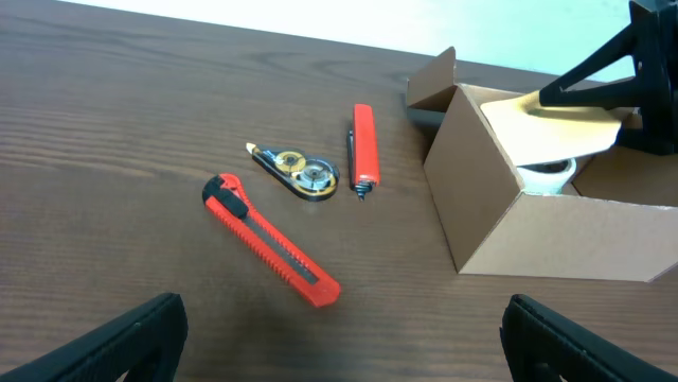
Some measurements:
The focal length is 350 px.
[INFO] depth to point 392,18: 56.2 cm
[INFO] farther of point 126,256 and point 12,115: point 12,115
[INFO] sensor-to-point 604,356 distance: 6.2 cm
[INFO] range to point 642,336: 27.2 cm
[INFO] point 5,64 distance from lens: 37.0 cm
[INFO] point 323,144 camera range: 37.1 cm
